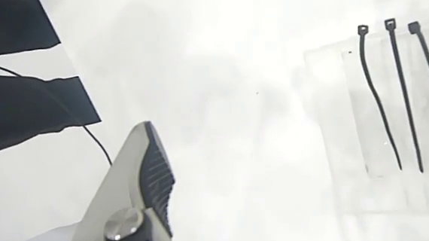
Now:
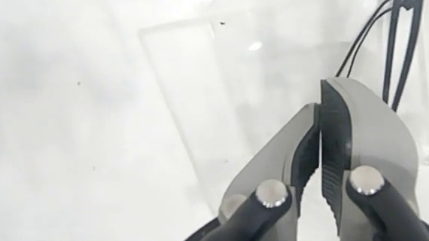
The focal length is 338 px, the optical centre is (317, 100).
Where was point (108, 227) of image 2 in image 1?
[252, 194]
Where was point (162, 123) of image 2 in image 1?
[306, 116]
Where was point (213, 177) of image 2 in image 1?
[334, 163]
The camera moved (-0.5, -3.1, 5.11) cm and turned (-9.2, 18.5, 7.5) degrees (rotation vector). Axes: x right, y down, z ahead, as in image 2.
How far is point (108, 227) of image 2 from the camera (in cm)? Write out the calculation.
In image 1: (252, 194)
Lens distortion: small
Without the rotation = (252, 194) rotated by (9.2, -18.5, -7.5) degrees = (143, 161)
Disparity in y = 161 − 227 = -66 px
Pixels from centre = 161 − 100 = 61 px
Depth = (focal length × move down − pixels from centre × move ahead) ÷ disparity = (338 × (-3.1) − 61 × 5.11) ÷ (-66) = (-1047.8 − 311.71) ÷ (-66) = -1359.51 ÷ (-66) = 20.6 cm
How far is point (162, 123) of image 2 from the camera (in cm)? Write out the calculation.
In image 1: (306, 116)
Lens distortion: small
Without the rotation = (306, 116) rotated by (9.2, -18.5, -7.5) degrees = (190, 69)
Disparity in y = 69 − 123 = -54 px
Pixels from centre = 69 − 100 = -31 px
Depth = (focal length × move down − pixels from centre × move ahead) ÷ disparity = (338 × (-3.1) − (-31) × 5.11) ÷ (-54) = (-1047.8 − (-158.41)) ÷ (-54) = -889.39 ÷ (-54) = 16.5 cm
